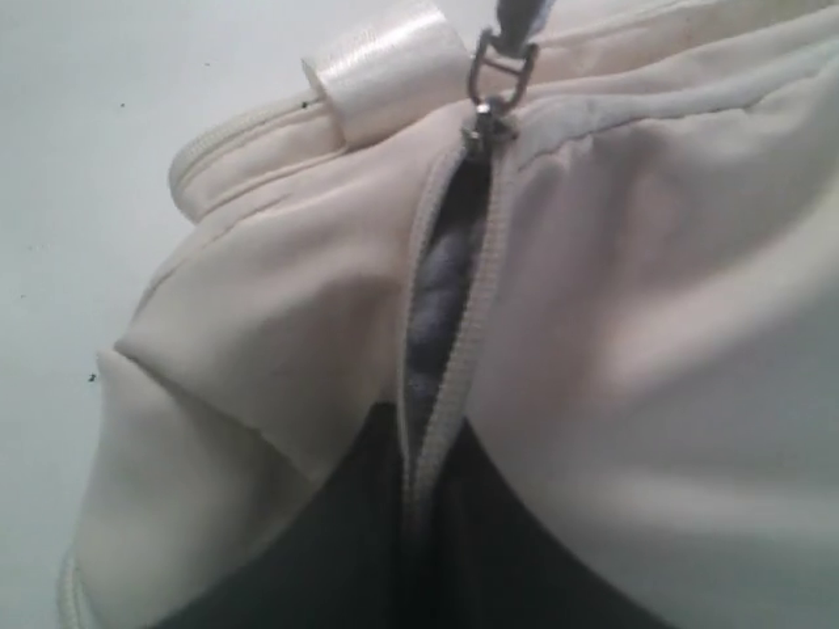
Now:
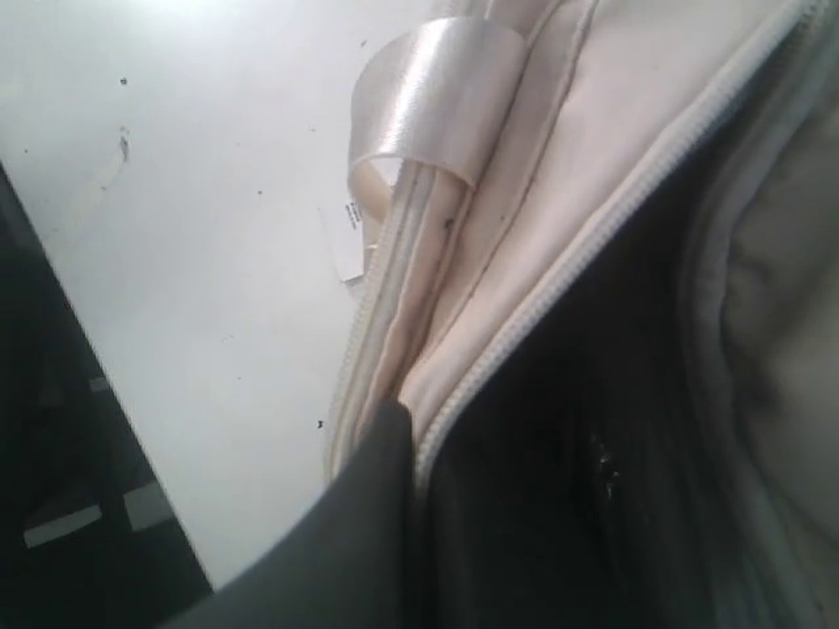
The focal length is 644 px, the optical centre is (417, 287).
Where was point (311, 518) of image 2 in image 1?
on the gripper
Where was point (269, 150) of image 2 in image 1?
[137, 70]
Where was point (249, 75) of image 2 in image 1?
out of view
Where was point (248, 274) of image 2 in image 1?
[61, 198]
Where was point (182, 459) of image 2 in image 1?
out of view
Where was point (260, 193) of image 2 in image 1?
[109, 114]
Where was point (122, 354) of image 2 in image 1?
out of view
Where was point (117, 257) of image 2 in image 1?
out of view
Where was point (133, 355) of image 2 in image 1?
out of view
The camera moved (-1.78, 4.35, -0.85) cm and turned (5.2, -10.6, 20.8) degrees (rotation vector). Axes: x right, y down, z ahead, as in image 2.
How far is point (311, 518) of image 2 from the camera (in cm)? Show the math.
Match in image 1: it moves with the camera, so can't triangulate
Estimated depth ≈ 8.0 cm
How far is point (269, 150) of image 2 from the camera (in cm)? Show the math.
Match in image 1: (137, 70)
Lens distortion: small
With the camera's turn undone = (137, 70) rotated by (-5.2, 10.6, -20.8) degrees = (229, 227)
Disparity in y = 227 - 150 = 77 px
Pixels from centre = 227 - 287 = -60 px
Depth = (focal length * move down - pixels from centre * move ahead) / disparity = (644 * 4.35 - (-60) * (-0.85)) / 77 = (2801.4 - 51) / 77 = 2750.4 / 77 = 35.7 cm
